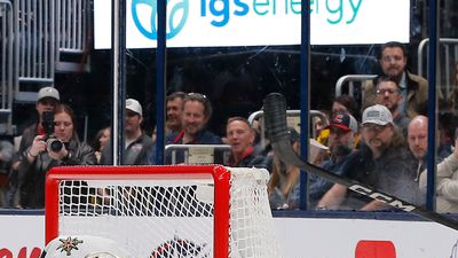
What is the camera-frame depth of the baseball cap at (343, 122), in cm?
1439.8
